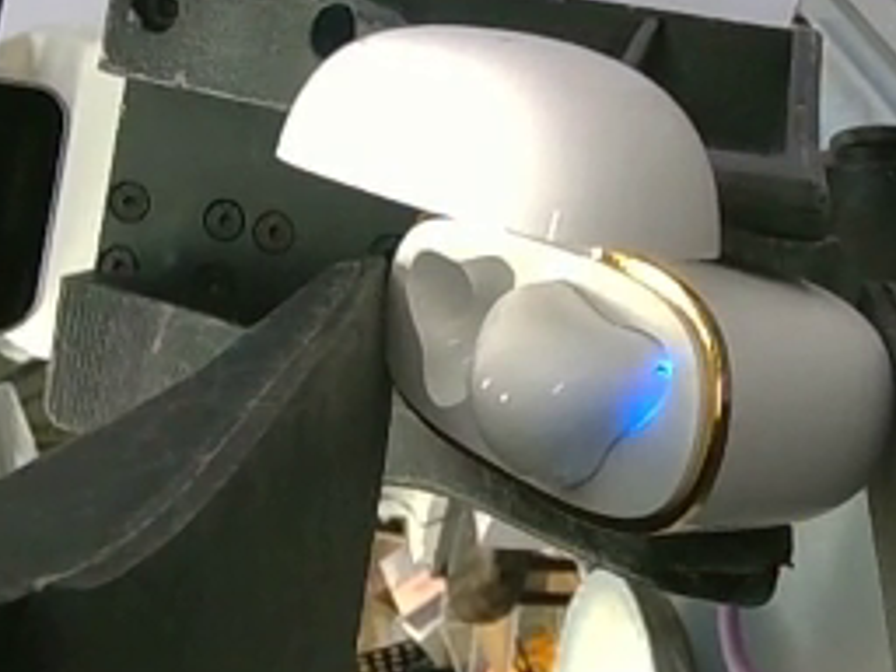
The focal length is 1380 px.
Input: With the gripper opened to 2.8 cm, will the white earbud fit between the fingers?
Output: Yes
